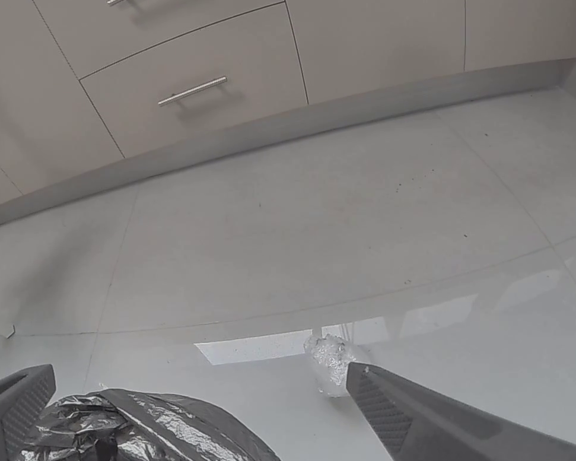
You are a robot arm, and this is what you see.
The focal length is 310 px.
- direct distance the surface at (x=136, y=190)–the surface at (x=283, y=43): 0.535 m.
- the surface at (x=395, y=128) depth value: 0.746 m.
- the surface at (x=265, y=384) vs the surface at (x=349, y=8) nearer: The surface at (x=265, y=384).
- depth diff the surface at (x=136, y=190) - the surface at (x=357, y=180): 0.125 m.
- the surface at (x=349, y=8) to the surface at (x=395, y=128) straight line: 0.313 m.
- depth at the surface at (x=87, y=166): 0.660 m.
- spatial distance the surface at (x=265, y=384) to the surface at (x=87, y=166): 0.664 m.
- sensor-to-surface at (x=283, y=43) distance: 0.551 m.
